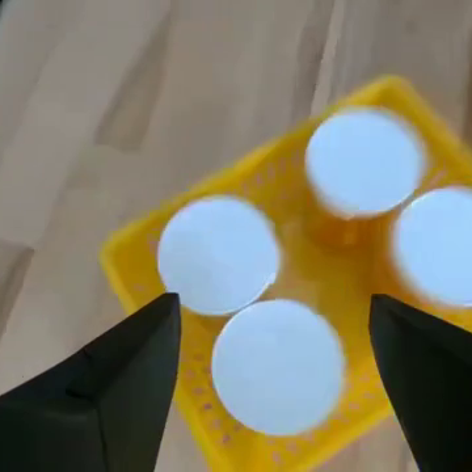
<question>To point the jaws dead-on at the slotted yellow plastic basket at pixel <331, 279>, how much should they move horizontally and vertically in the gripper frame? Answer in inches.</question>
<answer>Go 1.3 in to the right and 1.6 in down.</answer>
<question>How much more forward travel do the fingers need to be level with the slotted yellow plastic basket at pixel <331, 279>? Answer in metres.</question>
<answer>About 0.098 m, forward only.</answer>
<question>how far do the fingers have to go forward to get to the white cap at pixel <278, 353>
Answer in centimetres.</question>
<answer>Approx. 2.4 cm.</answer>
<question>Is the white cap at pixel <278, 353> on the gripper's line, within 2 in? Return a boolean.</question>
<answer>true</answer>
